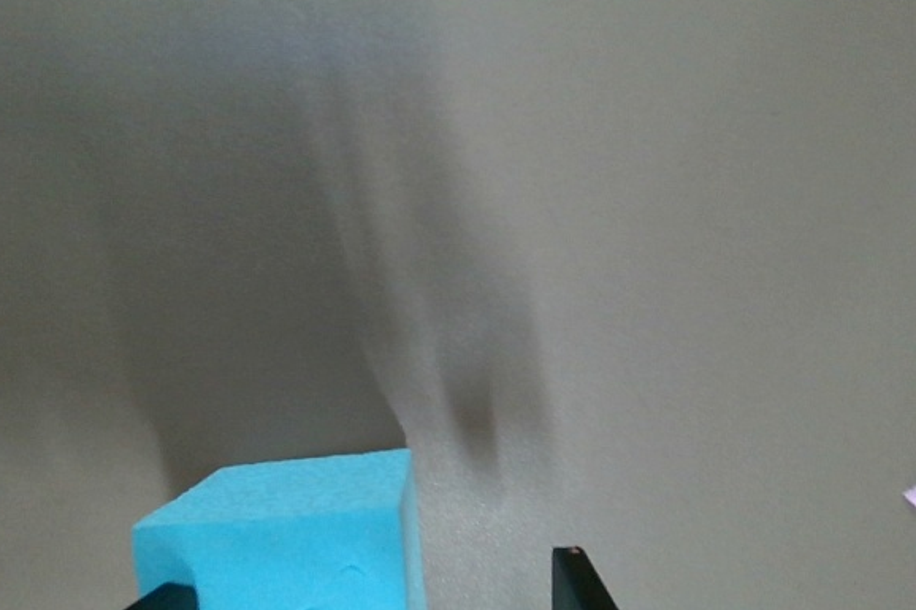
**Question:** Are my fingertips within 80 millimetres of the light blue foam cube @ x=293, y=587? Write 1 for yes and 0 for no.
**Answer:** 1

